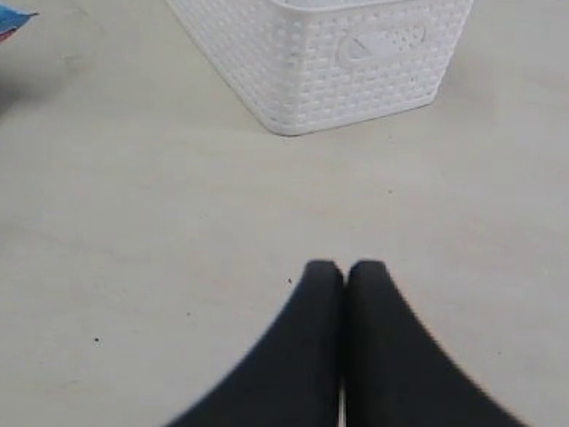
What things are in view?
A white basket, part of a colorful blue and red item, dark gripper fingers, and a pale surface.
For this photo, is the spot at x=76, y=2 or the empty-looking basket at x=298, y=50 closer to the camera?
the empty-looking basket at x=298, y=50
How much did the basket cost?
I can't tell what the basket cost from the photo.
Can you tell how far the spot at x=326, y=144 is from the camera?
16.9 inches
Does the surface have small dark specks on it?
Yes, there are a few small dark specks on the surface.
